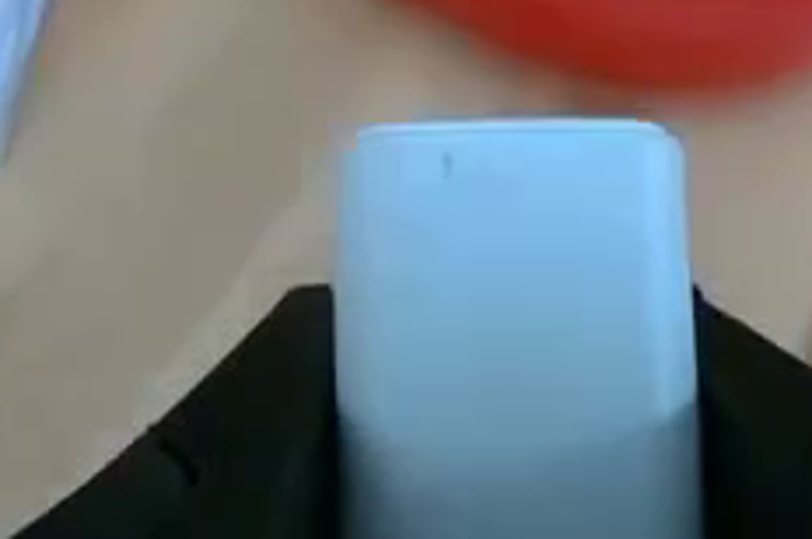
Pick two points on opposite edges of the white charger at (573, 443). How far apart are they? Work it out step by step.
Real span ~ 2.7 cm
Edge pixels: (342, 452), (699, 439)
Apparent span = sqrt((699 - 342)**2 + (452 - 439)**2) = 357 px
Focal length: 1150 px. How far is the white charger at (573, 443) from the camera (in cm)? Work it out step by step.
Distance = focal length * real span / apparent span = 1150 * 2.7 / 357 = 8.7 cm
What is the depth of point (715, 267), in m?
0.20
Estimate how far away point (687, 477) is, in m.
0.09
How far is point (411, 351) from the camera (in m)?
0.09
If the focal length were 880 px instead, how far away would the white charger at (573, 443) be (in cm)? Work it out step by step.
Distance = focal length * real span / apparent span = 880 * 2.7 / 357 = 6.7 cm
